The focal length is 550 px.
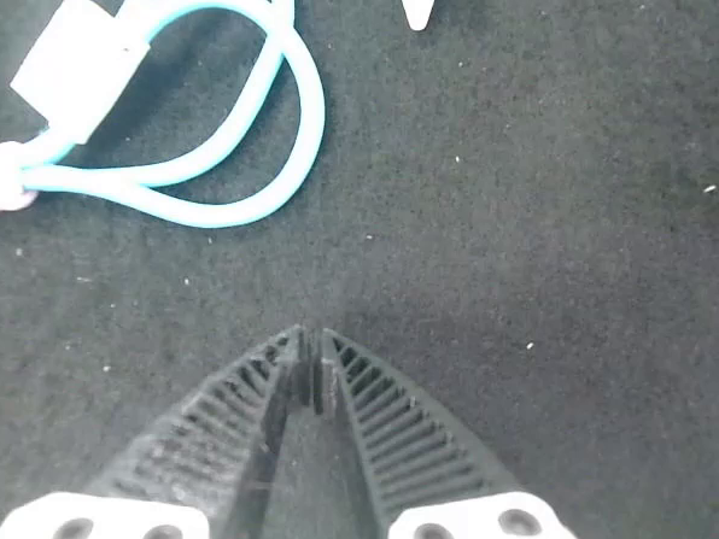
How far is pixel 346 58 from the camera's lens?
0.144 metres

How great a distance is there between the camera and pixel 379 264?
14.0 centimetres

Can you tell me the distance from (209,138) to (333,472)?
92 millimetres

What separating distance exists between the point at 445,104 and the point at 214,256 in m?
0.072

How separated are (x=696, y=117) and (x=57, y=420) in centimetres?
18.0

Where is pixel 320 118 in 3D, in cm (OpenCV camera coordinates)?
(-1.0, -3.9, 14.1)

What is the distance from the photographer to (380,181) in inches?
5.56

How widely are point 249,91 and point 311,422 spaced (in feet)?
0.286

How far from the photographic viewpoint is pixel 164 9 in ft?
0.468

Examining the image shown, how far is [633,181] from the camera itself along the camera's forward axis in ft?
0.458

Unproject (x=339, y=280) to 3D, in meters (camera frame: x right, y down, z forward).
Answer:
(-0.005, 0.003, 0.140)

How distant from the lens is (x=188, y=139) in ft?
0.469

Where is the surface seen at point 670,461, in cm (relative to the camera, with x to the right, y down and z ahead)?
(7.6, 4.7, 13.6)

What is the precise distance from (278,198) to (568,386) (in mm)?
87

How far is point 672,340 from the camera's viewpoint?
138 mm

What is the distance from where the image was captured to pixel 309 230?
14.1 centimetres

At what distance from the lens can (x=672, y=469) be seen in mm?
136

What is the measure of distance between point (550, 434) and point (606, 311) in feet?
0.110
